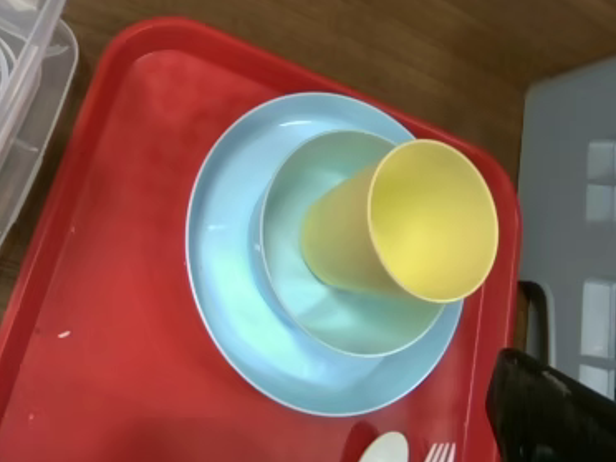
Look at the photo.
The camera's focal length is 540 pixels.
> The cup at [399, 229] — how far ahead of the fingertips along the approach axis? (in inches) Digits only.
6.1
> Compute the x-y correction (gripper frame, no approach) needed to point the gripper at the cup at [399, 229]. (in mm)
81 to the right, then 61 down
